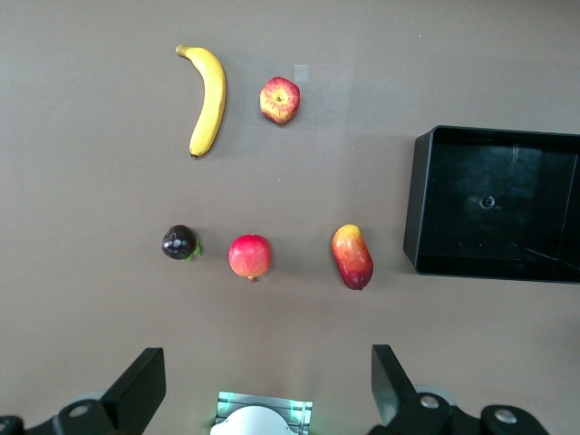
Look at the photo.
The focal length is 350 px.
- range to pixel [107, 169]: 0.650 metres.
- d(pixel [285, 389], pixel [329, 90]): 0.597 metres.
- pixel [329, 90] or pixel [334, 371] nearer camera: Pixel [329, 90].
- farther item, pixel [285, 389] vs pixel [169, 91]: Pixel [285, 389].
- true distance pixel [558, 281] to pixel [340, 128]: 0.443 metres.
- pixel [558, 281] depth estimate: 0.567 metres.
